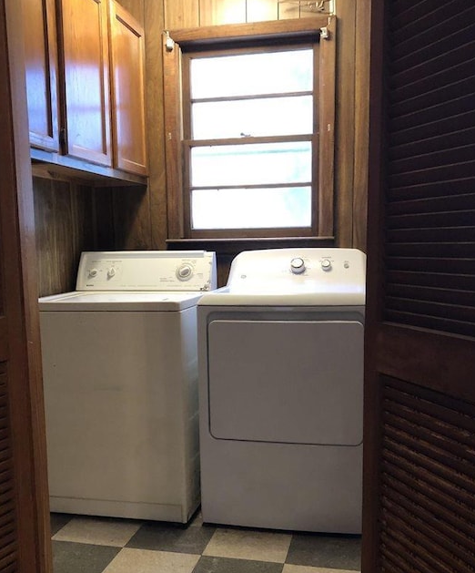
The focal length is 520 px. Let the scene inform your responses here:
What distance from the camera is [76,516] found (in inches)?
81.6

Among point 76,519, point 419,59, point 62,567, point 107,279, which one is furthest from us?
point 107,279

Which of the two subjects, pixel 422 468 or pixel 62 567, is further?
pixel 62 567

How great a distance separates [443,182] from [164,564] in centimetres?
149

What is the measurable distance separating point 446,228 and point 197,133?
1.86 metres

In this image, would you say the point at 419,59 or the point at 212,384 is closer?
the point at 419,59

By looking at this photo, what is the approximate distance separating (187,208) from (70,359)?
103cm

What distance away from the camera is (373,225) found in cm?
115

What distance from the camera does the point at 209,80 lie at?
260 cm

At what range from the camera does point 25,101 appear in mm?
1270

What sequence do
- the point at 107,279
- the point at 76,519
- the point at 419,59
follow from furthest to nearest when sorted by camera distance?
the point at 107,279
the point at 76,519
the point at 419,59

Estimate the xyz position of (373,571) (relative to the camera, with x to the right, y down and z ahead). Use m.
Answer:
(0.32, 0.66, 1.22)

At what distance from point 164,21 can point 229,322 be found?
1.60 meters

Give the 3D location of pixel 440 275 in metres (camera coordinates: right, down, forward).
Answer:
(0.40, -0.02, 1.02)

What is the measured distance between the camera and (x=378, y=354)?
117cm

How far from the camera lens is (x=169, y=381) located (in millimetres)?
1931

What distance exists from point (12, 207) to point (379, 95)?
87 centimetres

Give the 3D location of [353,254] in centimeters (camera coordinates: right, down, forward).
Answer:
(52, -14, 236)

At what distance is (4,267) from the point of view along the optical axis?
1.21 meters

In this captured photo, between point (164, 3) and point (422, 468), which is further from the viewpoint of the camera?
point (164, 3)

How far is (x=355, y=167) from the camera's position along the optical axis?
8.00ft

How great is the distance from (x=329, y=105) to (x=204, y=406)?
1483mm

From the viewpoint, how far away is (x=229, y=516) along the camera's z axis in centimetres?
196
